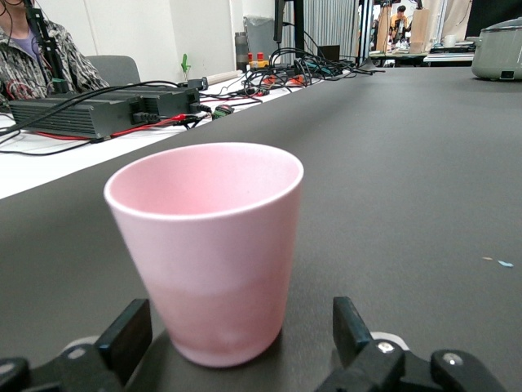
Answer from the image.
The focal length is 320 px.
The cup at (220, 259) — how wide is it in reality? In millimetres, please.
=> 64
